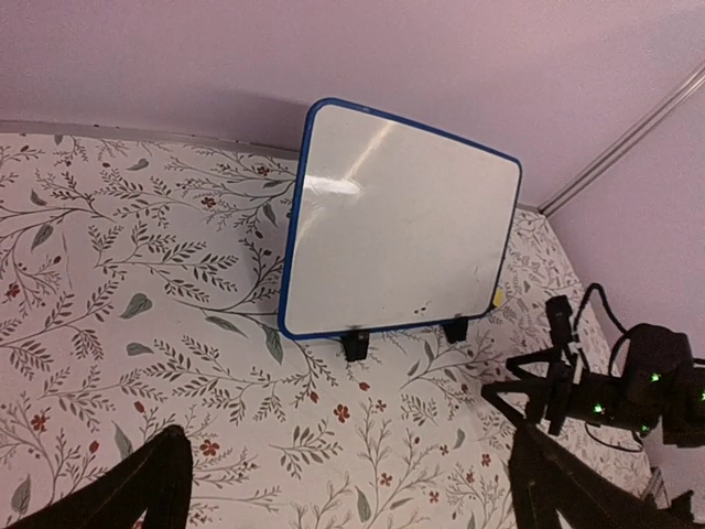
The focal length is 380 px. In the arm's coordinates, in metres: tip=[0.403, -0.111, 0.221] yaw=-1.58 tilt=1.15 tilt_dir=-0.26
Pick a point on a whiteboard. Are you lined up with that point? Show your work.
Whiteboard: at (404, 204)
Going straight down, the gripper lands at: (212, 473)
Error right in the picture ≈ 0.115 m
Error up in the picture ≈ 0.238 m
Picture right, in the arm's axes = (cos(yaw), sin(yaw)) = (cos(-1.58), sin(-1.58)) = (-0.009, -1.000)
Picture up, in the arm's axes = (-sin(yaw), cos(yaw)) = (1.000, -0.009)
Move = error right × picture right + error up × picture up = 0.115 × (-0.009, -1.000) + 0.238 × (1.000, -0.009) = (0.237, -0.117) m
New position = tip + move = (0.403, -0.111) + (0.237, -0.117) = (0.640, -0.228) m
Length of the move = √(0.237² + (-0.117)²) = 0.264 m
Lined up (within 0.02 m)? 0.264 ≥ 0.02, so no
